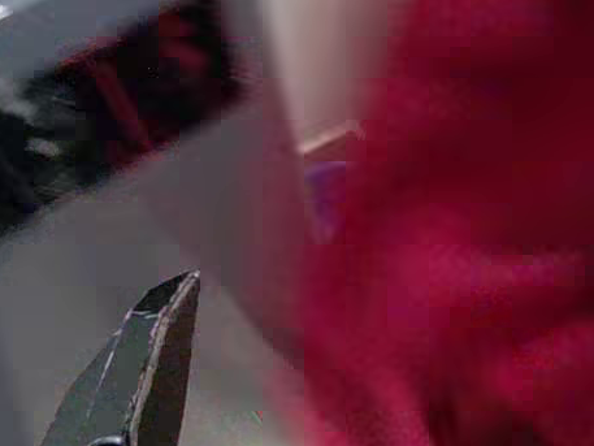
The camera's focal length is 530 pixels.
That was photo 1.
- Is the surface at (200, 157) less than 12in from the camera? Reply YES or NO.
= YES
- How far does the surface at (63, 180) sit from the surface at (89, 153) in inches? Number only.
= 0.5
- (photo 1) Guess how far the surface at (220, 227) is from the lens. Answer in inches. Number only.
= 9.0
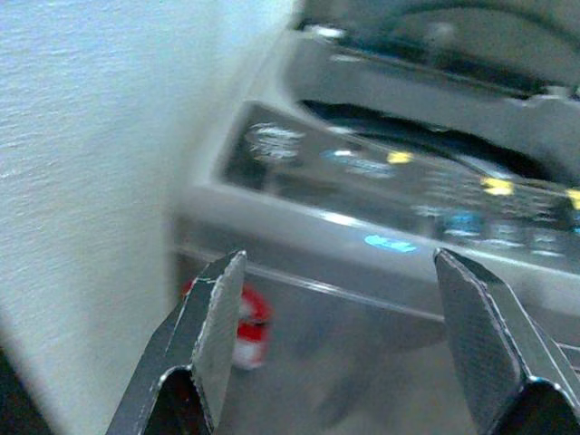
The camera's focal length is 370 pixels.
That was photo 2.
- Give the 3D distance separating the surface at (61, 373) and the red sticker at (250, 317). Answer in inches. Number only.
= 10.4
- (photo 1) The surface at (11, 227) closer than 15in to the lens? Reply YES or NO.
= YES
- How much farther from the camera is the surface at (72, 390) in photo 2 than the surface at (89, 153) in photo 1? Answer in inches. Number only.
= 9.7
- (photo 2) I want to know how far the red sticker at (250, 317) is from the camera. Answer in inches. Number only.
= 11.0
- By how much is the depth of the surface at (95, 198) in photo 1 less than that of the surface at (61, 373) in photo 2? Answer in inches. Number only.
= 8.3
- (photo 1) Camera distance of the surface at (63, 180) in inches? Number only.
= 6.9
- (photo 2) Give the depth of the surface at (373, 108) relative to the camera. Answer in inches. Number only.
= 21.9
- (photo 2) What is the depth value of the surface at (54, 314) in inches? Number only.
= 14.1
